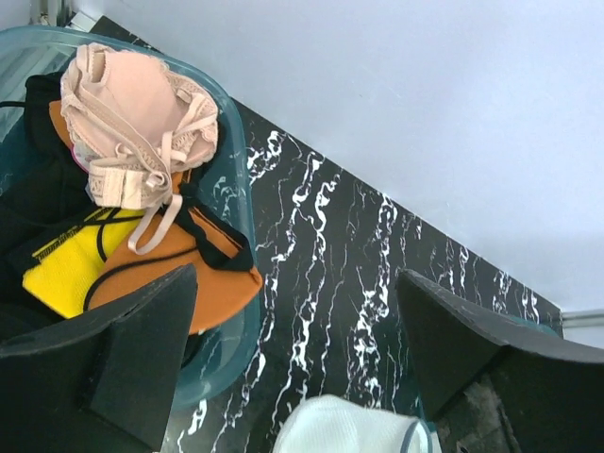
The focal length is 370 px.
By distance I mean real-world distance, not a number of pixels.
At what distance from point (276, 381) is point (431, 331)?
37.4 centimetres

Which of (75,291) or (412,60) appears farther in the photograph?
(412,60)

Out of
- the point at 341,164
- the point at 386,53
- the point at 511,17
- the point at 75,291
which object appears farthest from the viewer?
the point at 341,164

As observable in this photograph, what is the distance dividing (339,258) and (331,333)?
4.48 inches

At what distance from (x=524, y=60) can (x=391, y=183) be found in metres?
0.28

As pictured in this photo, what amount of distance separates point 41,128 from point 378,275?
47.7cm

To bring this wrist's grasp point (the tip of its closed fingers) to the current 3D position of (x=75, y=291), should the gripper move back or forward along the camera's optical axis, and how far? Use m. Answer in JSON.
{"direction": "forward", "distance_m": 0.124}

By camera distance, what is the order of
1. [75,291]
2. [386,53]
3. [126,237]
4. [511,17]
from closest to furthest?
1. [75,291]
2. [126,237]
3. [511,17]
4. [386,53]

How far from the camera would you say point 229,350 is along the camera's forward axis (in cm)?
36.2

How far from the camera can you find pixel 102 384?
7.7 centimetres

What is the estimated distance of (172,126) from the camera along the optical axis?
0.35 meters

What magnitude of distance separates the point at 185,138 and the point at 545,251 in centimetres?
69.6

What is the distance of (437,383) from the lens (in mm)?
109

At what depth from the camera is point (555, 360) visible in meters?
0.06

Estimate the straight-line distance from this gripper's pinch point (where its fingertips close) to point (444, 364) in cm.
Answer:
6.5

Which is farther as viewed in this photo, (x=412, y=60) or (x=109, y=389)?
(x=412, y=60)

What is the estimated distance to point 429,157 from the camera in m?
0.55

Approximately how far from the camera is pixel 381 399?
526 mm

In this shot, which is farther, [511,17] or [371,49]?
[371,49]

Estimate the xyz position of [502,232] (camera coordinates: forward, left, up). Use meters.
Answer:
(0.683, -0.372, -0.005)

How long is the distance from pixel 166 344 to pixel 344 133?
485 millimetres

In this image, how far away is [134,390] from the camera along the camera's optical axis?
0.09 m

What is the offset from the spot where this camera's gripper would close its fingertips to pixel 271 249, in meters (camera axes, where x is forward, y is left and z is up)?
(0.352, 0.042, -0.007)

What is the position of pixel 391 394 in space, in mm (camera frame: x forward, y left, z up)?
(538, -129, -243)

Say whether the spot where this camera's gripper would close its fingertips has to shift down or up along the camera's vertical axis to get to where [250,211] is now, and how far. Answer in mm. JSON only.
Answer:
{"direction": "up", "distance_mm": 39}

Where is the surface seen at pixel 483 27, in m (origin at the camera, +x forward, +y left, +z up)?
(0.371, -0.184, 0.206)

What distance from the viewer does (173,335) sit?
0.12 meters
